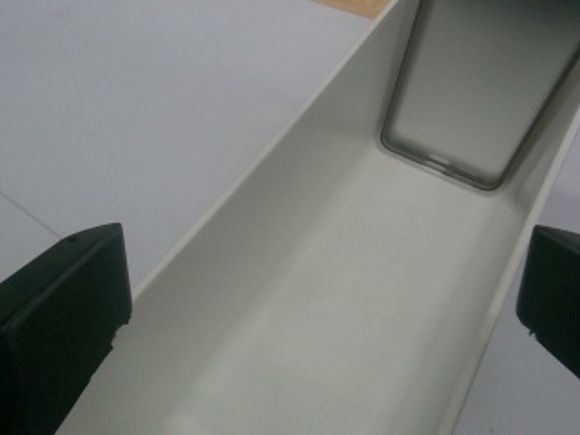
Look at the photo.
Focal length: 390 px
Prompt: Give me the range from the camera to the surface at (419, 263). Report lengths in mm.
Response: Close to 221 millimeters.

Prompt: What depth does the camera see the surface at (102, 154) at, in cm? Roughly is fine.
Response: 29 centimeters from the camera.

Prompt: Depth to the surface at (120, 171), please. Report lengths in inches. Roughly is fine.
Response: 11 inches, roughly.

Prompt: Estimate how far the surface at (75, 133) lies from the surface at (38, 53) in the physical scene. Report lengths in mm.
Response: Close to 125 millimeters.

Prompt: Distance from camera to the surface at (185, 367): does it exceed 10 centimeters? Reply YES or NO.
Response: YES

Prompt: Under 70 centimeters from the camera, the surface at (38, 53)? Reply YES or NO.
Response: YES

